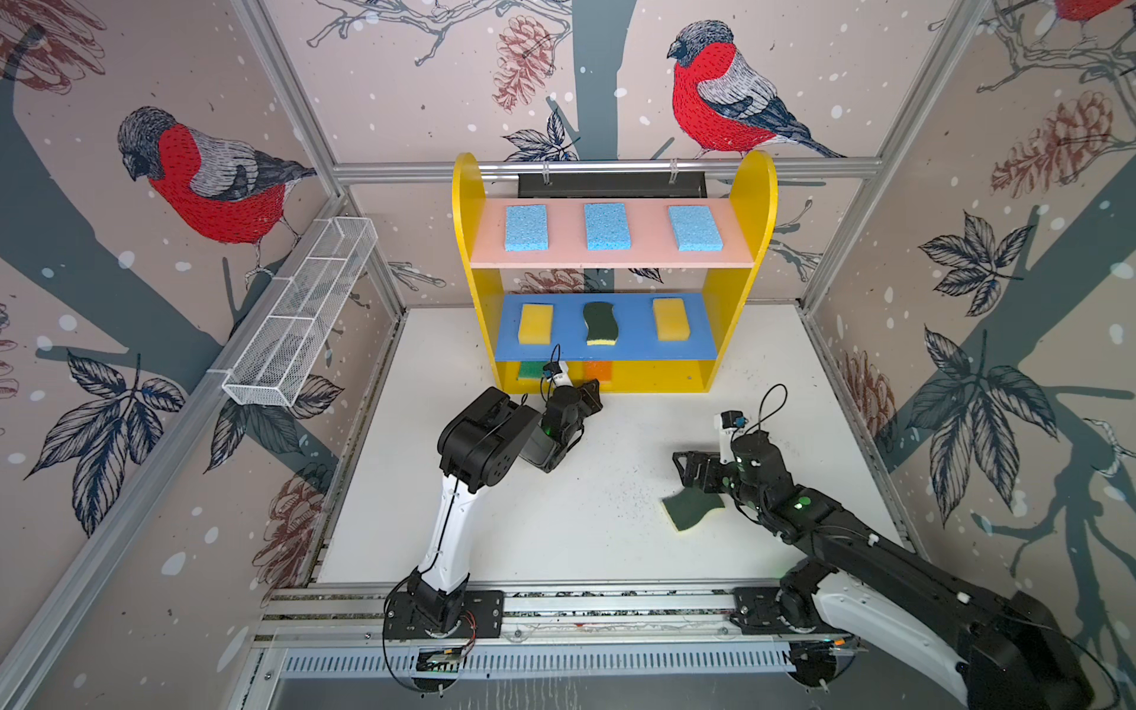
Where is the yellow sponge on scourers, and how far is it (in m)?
(672, 321), 0.977 m
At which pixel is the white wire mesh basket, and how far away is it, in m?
(328, 262), 0.890 m
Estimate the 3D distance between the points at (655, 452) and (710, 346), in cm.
26.6
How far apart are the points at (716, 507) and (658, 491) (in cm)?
11.5
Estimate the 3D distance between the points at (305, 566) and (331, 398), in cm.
33.9
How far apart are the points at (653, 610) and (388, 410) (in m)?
0.716
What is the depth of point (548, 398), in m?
0.819
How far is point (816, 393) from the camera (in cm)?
105.5
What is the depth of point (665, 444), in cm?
95.3
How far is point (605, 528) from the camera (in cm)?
84.6
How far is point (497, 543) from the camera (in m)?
0.839
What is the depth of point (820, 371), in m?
1.094
